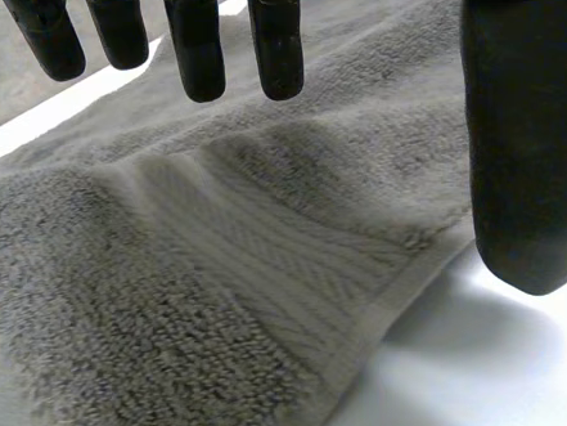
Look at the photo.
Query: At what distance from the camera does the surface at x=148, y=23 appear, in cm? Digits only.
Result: 68.0
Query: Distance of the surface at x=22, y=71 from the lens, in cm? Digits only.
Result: 61.1
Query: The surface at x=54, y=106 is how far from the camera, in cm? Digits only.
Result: 60.9
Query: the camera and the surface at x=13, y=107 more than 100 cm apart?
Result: no
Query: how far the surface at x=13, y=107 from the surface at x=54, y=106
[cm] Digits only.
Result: 5.5
